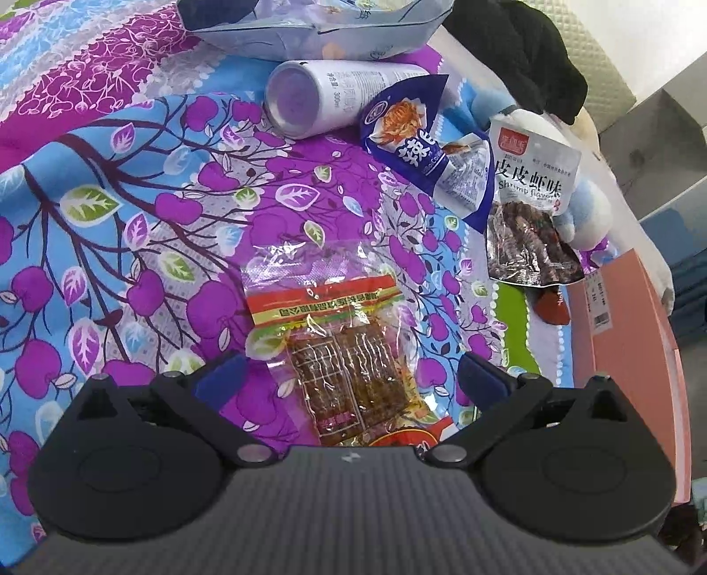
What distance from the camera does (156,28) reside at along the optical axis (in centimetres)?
17.8

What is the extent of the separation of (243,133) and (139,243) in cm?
10.9

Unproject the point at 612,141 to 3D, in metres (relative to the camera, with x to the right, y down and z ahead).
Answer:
(1.659, -0.871, 1.491)

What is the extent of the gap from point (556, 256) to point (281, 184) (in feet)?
0.909

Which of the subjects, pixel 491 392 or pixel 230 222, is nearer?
pixel 491 392

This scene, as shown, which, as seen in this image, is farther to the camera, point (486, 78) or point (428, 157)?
point (486, 78)

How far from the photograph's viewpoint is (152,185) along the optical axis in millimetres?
138

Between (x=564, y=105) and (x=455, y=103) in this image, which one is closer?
(x=455, y=103)

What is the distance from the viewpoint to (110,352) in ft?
0.343

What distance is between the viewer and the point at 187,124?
15.2cm

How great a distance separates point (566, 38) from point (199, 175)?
1947 mm

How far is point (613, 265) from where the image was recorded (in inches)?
12.64

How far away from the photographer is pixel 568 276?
28.5cm

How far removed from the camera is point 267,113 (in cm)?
21.7

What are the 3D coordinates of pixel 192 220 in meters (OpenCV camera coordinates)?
(-0.077, -0.027, 0.144)

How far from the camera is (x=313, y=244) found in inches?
7.11

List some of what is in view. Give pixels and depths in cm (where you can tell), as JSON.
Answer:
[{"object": "pale blue pouch", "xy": [309, 22]}, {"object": "shrimp-flavour packet", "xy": [530, 212], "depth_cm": 30.3}, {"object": "white can", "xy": [323, 101], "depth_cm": 19.2}, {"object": "blue noodle packet", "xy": [424, 151], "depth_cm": 26.0}]

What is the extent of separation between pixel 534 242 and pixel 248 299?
0.284 m
